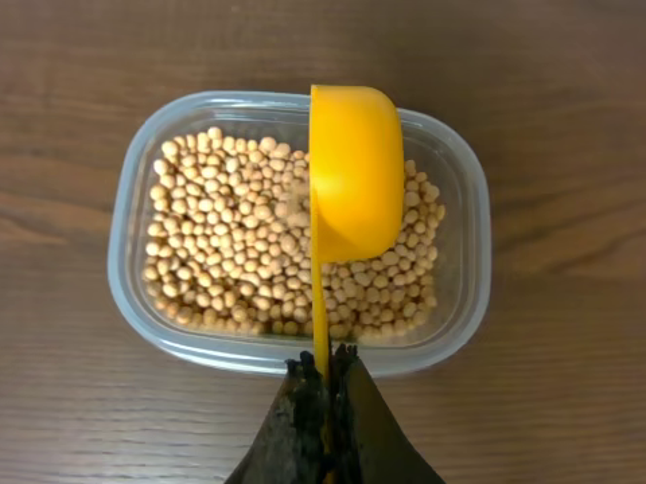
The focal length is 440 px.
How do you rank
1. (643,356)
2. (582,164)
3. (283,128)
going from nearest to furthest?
1. (283,128)
2. (643,356)
3. (582,164)

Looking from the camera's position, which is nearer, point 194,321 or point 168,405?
point 194,321

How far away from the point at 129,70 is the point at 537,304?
0.948 feet

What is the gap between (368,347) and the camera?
0.185 meters

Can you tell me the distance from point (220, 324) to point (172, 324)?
2.0 centimetres

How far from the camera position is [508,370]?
10.00 inches

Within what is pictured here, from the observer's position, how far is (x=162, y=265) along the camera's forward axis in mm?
188

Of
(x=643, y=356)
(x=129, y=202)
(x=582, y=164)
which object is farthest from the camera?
(x=582, y=164)

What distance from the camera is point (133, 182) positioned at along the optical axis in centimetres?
18.2

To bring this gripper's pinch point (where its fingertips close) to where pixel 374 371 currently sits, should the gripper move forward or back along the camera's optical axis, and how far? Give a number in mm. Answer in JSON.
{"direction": "forward", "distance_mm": 85}

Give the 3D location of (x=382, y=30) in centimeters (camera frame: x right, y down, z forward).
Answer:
(4.0, -14.4, 29.5)

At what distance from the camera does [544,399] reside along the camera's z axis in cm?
25.2

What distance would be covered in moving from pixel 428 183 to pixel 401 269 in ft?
0.146

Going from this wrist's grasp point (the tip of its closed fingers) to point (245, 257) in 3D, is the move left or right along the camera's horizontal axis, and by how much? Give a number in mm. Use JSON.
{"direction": "left", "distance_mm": 34}

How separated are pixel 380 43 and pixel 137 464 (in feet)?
0.955

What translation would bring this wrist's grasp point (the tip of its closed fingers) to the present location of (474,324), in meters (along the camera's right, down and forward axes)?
(0.065, 0.000, 0.088)

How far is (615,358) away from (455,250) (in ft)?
0.472

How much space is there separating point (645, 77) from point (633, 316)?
171 mm

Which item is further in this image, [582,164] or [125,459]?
[582,164]

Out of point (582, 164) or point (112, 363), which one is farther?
point (582, 164)

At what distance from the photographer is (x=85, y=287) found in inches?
9.41

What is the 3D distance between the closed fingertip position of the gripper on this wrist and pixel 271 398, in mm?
154

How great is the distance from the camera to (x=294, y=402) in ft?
0.260

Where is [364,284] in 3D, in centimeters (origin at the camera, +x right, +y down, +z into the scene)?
(2.0, 2.0, 21.3)

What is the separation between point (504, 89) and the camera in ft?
0.968

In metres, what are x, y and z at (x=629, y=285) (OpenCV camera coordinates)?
(0.190, 0.027, 0.274)

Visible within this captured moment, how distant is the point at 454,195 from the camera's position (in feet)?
0.674
